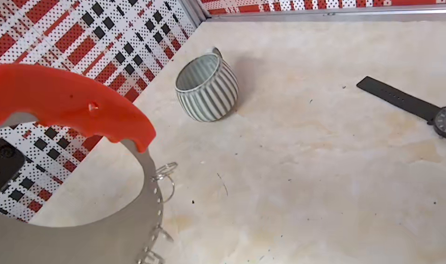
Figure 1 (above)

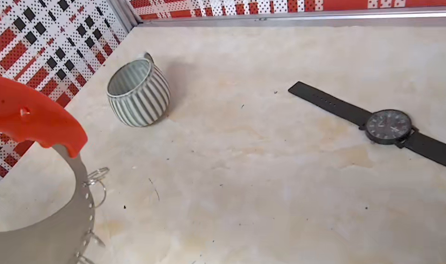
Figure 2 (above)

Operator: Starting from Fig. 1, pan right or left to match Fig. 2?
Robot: Right
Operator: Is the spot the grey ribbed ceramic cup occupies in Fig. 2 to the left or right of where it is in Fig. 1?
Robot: Left
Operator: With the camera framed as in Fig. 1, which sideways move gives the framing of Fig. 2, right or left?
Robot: Right
